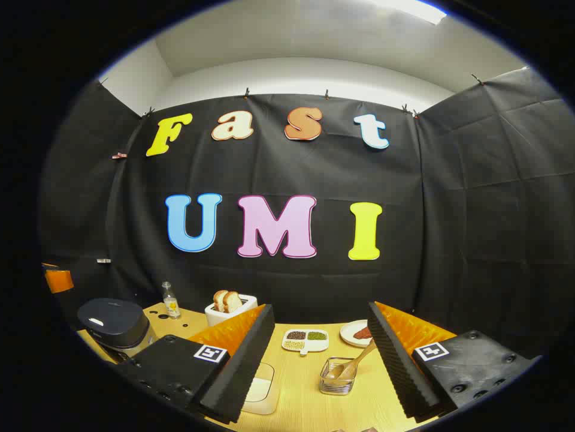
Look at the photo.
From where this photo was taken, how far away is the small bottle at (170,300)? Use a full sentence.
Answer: Judging by eye, the small bottle at (170,300) is 64.2 centimetres from the camera.
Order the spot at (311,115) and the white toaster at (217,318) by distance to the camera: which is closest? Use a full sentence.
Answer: Measured from the camera, the closer of the spot at (311,115) and the white toaster at (217,318) is the white toaster at (217,318).
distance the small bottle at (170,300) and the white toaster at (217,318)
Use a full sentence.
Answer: The 3D distance between the small bottle at (170,300) and the white toaster at (217,318) comes to 33.7 centimetres.
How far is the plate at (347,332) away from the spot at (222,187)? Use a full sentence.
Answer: A string stretched from the plate at (347,332) to the spot at (222,187) would measure 87.8 centimetres.
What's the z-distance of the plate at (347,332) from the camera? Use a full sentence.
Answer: The camera is separated from the plate at (347,332) by 56.9 centimetres.
